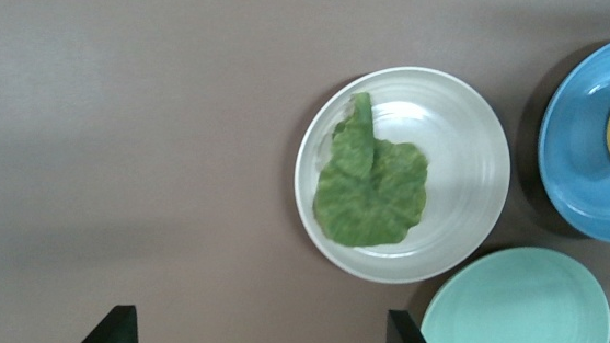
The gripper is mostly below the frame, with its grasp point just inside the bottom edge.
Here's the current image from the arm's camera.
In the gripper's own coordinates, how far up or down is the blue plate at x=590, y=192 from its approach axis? 0.7 inches up.
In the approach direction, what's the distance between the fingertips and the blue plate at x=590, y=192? It's 9.9 inches.
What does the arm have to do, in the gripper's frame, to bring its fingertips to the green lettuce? 3.3 inches to the right, 0.7 inches up and 9.0 inches forward, gripper frame.
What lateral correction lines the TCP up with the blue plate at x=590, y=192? I'd say 12.0 inches to the right.
